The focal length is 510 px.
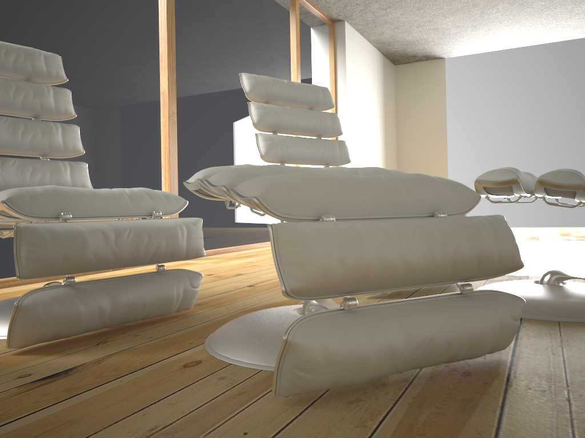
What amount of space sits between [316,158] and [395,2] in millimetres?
3530

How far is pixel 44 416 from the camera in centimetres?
81

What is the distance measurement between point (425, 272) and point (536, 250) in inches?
115

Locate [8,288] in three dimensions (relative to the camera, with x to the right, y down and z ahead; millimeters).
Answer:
(-1230, 368, 2191)

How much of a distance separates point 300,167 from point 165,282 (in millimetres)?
580

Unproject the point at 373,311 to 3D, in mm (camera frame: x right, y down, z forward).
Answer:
(145, 192, 901)

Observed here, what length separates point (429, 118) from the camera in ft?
24.3

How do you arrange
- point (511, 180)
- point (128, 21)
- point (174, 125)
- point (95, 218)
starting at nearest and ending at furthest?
point (95, 218) → point (511, 180) → point (128, 21) → point (174, 125)

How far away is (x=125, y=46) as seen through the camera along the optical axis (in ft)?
9.60

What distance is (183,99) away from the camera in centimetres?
338

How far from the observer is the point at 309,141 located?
2.42 metres

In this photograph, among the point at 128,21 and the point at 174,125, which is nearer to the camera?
the point at 128,21

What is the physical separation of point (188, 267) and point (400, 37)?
4688 mm

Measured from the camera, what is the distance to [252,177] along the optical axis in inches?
42.0

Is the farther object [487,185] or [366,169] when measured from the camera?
[487,185]

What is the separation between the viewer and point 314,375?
81 cm

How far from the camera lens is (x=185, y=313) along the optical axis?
159 cm

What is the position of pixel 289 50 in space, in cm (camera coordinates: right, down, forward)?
(-3, -146, 481)

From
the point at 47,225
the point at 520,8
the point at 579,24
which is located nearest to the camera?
the point at 47,225

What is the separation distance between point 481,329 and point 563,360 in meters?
0.23

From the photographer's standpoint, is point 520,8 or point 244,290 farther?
point 520,8

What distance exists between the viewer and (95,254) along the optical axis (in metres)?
1.24

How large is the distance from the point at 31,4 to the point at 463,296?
7.81ft
